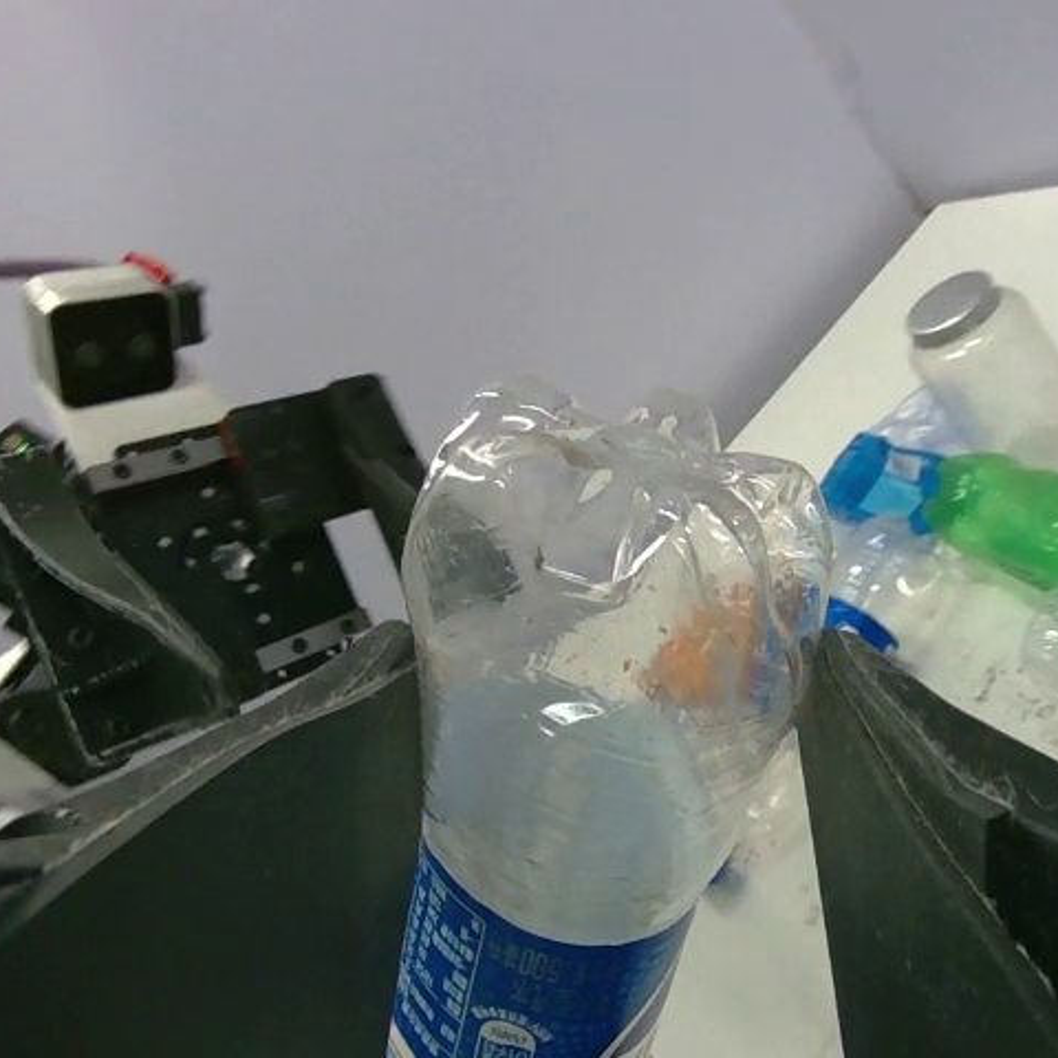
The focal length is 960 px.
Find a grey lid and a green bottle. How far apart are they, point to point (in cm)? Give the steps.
Grey lid: pixel (951, 309), depth ≈ 52.9 cm
Green bottle: pixel (1037, 519), depth ≈ 48.8 cm
Gap across the image ≈ 12.0 cm
Depth gap = 52.9 − 48.8 = 4.1 cm
Distance = √(gap across the image² + depth gap²) = √(12.0² + 4.1²) = 12.7 cm
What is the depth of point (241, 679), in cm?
32.5
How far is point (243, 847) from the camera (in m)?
0.074
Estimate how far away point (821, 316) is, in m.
0.961
